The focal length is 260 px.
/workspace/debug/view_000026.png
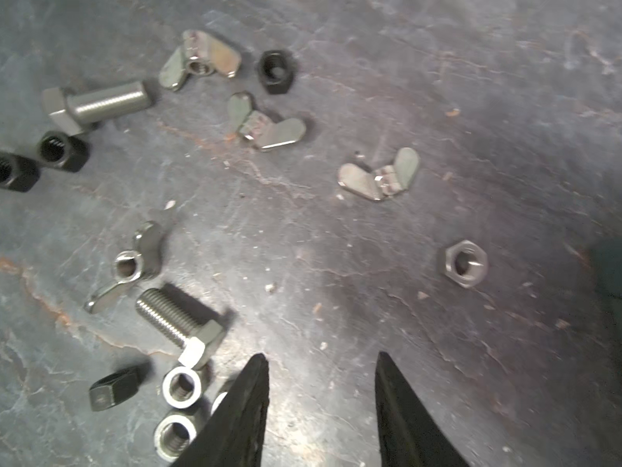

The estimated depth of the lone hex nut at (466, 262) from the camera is 15 centimeters.
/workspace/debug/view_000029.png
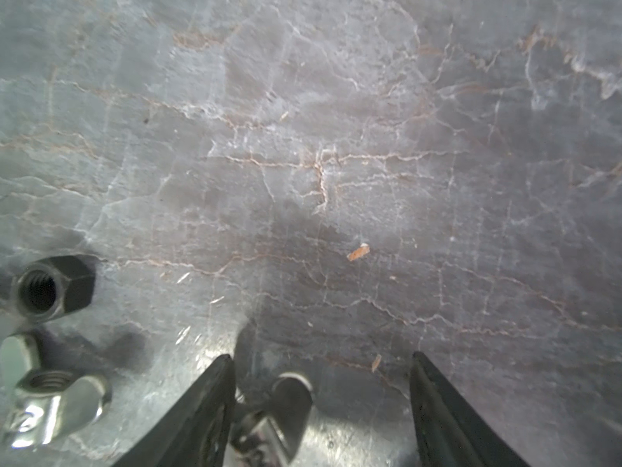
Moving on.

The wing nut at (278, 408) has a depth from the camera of 10 centimeters.
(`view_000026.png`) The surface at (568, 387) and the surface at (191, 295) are 24 centimeters apart.
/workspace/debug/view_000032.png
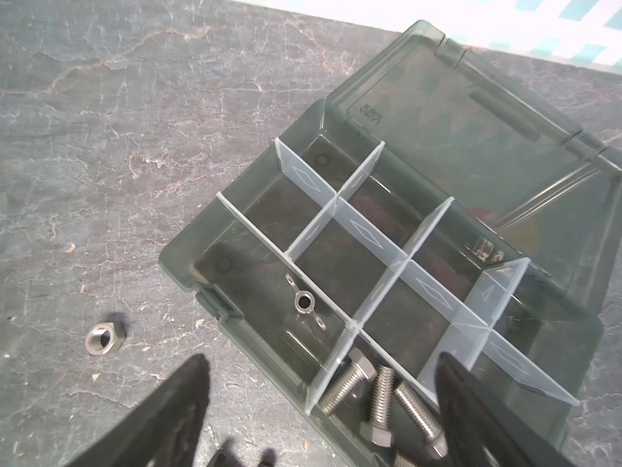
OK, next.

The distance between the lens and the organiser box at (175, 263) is 22 centimeters.
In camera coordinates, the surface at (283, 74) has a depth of 31 centimeters.
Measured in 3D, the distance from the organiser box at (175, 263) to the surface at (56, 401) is 14 centimeters.
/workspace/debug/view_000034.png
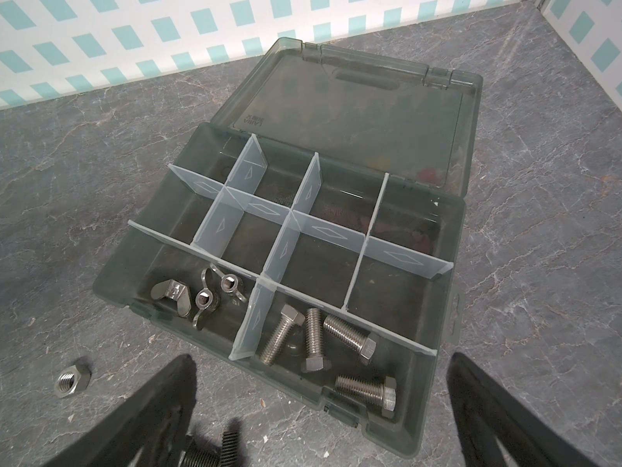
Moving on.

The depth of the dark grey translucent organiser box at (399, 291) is 26 centimeters.
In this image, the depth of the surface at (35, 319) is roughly 30 centimeters.
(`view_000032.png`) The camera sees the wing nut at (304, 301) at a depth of 23 centimeters.
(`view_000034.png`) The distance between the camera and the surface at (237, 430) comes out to 24 centimeters.
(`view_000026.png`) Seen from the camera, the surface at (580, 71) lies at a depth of 16 centimeters.
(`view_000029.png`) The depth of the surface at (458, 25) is 9 centimeters.
